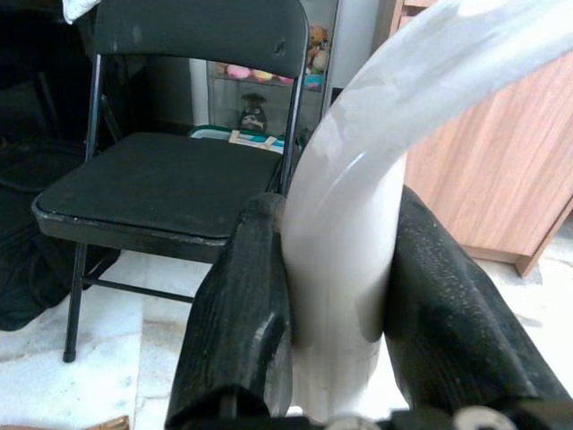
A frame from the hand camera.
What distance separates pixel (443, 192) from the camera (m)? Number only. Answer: 0.982
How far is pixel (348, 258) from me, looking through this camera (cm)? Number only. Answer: 6.0
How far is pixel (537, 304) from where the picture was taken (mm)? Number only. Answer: 1010
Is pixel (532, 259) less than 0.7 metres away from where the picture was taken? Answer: Nope.
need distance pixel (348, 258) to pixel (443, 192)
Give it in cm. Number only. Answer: 101.1
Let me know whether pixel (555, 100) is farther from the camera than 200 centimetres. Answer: Nope.
